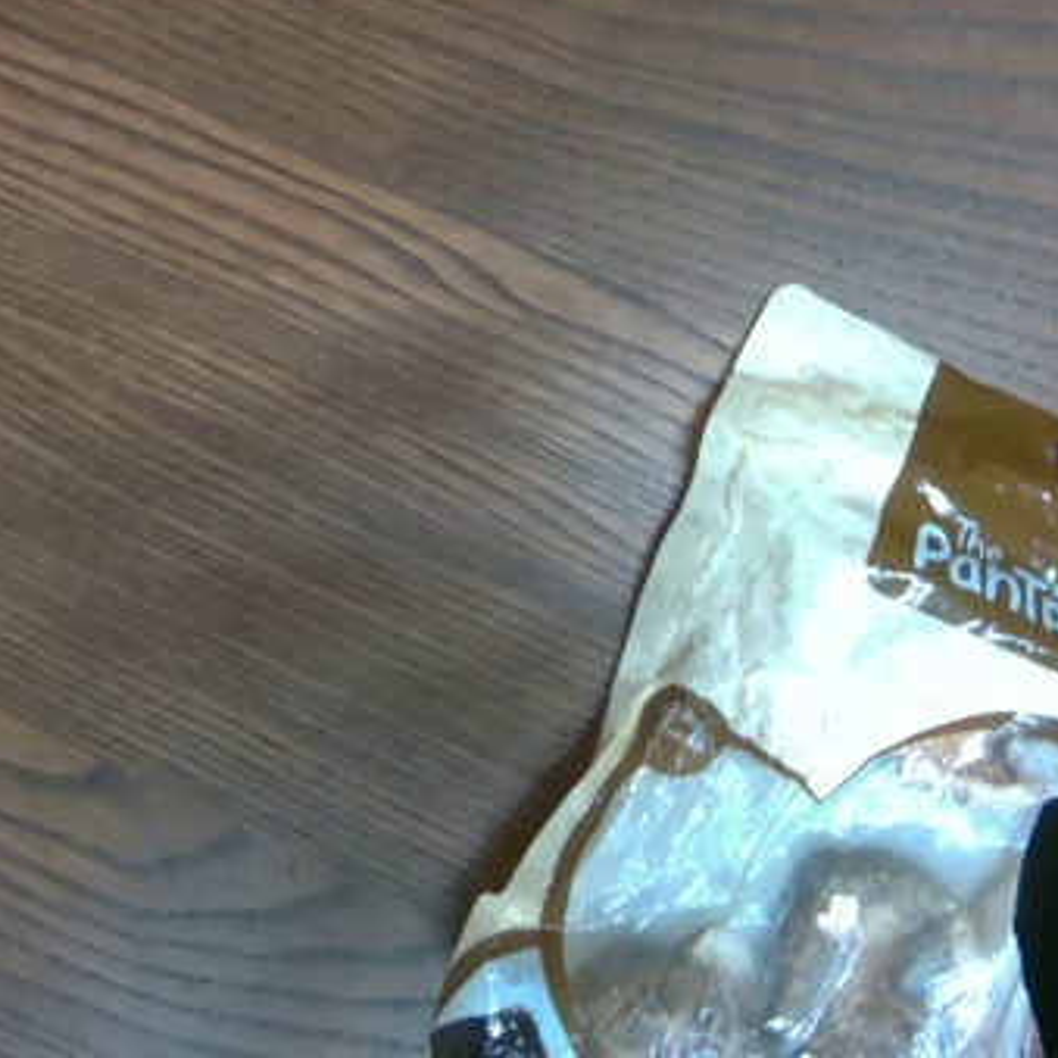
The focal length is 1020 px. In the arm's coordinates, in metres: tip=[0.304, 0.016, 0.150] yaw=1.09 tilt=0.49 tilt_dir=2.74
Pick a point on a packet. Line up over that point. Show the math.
Packet: at (978, 622)
Going straight down, the gripper lands at: (496, 655)
Error right in the image: about 0.105 m
Error up in the image: about 0.012 m
Image right, in the arm's axes = (cos(yaw), sin(yaw)) = (cos(1.09), sin(1.09)) = (0.462, 0.887)
Image up, in the arm's axes = (-sin(yaw), cos(yaw)) = (-0.887, 0.462)
Move = error right * image right + error up * image up = 0.105 * (0.462, 0.887) + 0.012 * (-0.887, 0.462) = (0.038, 0.099) m
New position = tip + move = (0.304, 0.016) + (0.038, 0.099) = (0.342, 0.115) m
Length of the move = sqrt(0.038^2 + 0.099^2) = 0.106 m
Lined up before the move (within 0.02 m)? 0.106 >= 0.02, so no
